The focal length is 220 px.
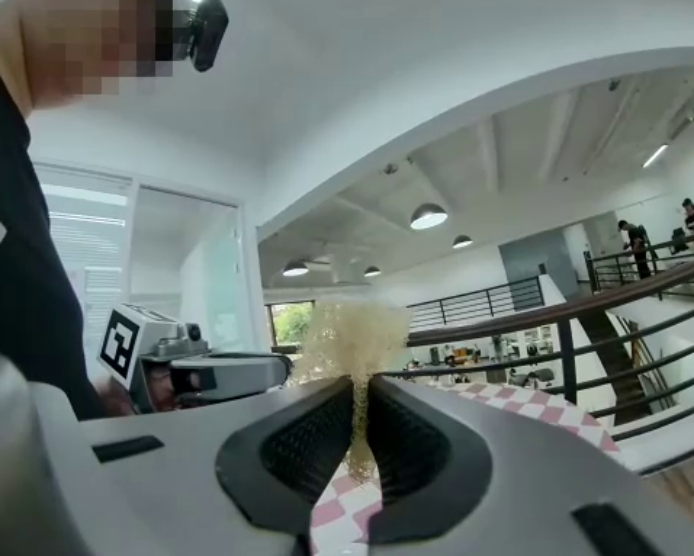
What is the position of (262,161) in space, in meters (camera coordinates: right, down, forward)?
(-0.934, -1.236, 2.098)

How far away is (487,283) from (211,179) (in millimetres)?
5850

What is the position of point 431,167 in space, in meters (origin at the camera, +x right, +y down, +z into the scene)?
(1.559, -2.047, 3.552)

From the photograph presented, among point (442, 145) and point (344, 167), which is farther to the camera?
point (442, 145)

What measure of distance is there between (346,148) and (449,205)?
167.39 inches

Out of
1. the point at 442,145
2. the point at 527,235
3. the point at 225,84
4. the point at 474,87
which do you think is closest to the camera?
the point at 474,87

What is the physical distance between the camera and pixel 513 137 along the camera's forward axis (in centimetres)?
267.5

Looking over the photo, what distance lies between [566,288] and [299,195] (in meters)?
5.98

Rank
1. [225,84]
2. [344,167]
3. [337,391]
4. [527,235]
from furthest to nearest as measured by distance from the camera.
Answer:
[527,235] → [225,84] → [344,167] → [337,391]

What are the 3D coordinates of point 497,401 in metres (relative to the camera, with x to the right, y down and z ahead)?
(0.515, 0.443, 0.608)

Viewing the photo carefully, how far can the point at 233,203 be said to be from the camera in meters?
1.79

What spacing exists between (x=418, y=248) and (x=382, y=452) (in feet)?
19.15

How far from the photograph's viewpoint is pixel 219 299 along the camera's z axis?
175.1cm

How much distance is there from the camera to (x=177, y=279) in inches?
60.00

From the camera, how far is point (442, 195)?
4.40 meters

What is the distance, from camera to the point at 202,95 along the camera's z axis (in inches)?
61.41

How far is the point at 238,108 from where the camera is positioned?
1828 millimetres

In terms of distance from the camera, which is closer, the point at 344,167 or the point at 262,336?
the point at 344,167

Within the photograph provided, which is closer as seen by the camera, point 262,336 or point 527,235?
point 262,336

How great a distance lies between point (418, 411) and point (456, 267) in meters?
6.01

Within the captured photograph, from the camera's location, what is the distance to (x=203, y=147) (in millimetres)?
1631

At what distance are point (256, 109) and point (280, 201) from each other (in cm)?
122.3

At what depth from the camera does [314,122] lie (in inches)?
64.06
